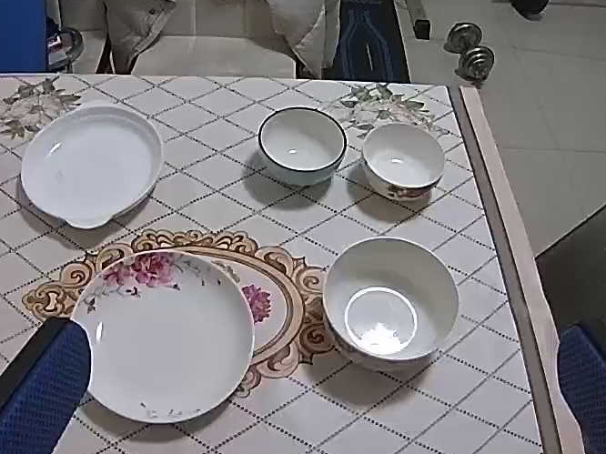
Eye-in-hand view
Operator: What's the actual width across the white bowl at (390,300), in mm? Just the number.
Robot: 152
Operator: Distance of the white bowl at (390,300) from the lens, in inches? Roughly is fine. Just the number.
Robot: 25
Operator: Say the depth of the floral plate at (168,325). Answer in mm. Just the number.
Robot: 576
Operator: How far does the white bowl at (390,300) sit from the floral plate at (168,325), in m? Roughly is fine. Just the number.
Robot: 0.25
